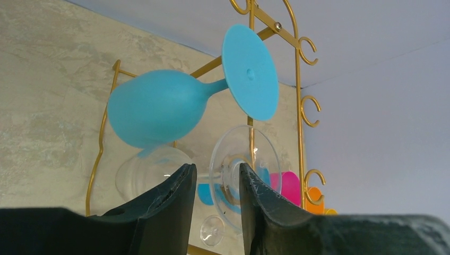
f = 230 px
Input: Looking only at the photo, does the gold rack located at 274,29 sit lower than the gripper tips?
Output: no
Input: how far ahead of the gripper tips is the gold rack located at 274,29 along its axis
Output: roughly 14.6 cm
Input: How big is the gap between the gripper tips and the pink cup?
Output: roughly 38.3 cm
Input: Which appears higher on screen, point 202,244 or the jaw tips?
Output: the jaw tips
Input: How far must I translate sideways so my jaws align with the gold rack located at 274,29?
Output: right 5.4 cm
